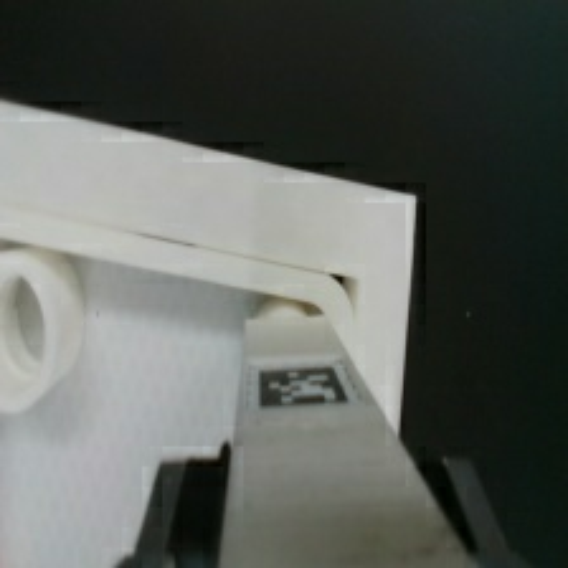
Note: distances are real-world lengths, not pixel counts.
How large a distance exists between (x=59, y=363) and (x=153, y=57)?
80mm

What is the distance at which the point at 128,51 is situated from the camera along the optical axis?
17.2 centimetres

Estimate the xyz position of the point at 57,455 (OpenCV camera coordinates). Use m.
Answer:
(-0.101, 0.043, 0.176)

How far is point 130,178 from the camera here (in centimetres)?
14.9

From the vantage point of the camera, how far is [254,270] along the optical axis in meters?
0.15

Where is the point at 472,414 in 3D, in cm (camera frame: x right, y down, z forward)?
(8.8, 3.6, 19.1)

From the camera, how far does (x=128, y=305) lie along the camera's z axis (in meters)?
0.17

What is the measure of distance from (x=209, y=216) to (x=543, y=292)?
0.16m

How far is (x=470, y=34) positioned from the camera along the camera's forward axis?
18.1 centimetres

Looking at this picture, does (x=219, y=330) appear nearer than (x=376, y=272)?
No

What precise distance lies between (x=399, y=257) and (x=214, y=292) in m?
0.08

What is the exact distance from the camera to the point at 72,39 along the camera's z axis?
17.0cm

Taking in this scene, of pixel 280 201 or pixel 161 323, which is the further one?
pixel 161 323

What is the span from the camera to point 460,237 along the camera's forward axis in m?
0.19

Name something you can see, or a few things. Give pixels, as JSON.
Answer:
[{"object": "leg", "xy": [305, 445]}]

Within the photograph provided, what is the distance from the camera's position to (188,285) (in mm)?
176

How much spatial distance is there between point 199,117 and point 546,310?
169 mm
